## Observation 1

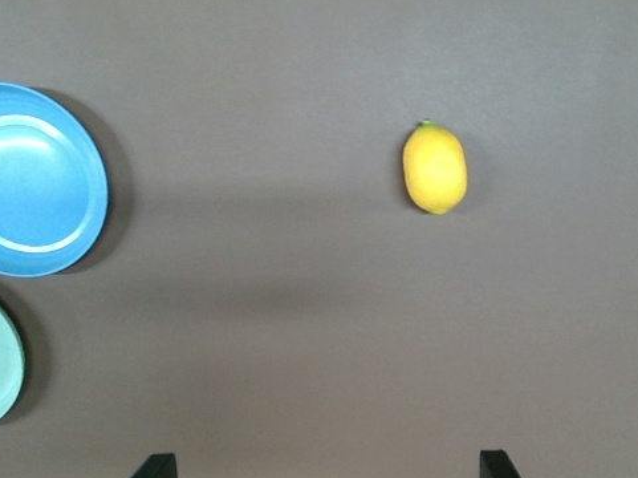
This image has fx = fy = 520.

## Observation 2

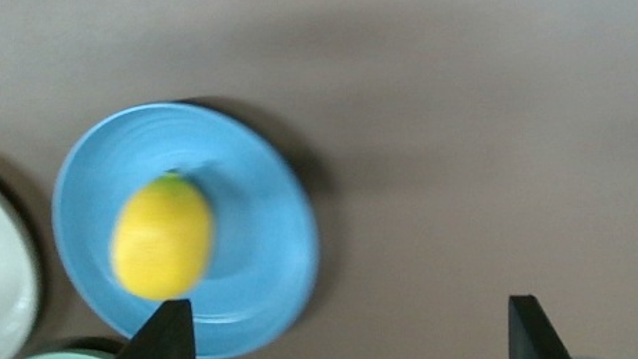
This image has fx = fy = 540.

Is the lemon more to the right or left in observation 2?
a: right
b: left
b
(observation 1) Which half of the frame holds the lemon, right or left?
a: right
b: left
a
